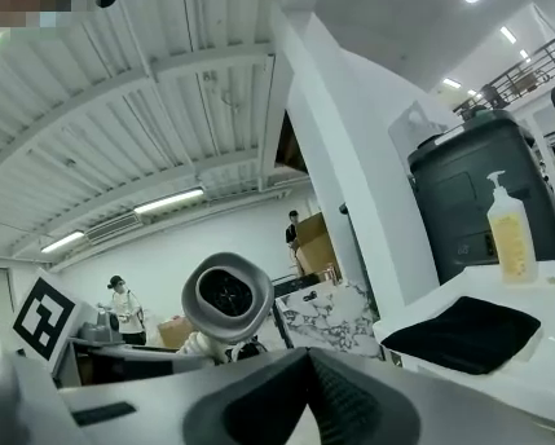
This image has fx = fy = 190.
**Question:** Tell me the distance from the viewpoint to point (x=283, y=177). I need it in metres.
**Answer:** Roughly 4.172 metres.

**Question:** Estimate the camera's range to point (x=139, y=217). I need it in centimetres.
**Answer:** Approximately 374.8 centimetres.

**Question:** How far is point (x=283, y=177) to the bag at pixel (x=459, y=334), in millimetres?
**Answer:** My estimate is 4103 millimetres.

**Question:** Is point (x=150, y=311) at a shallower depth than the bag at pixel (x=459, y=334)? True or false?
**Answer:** False

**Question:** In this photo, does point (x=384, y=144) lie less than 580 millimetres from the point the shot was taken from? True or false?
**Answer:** False

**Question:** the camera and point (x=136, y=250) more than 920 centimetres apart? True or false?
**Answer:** False

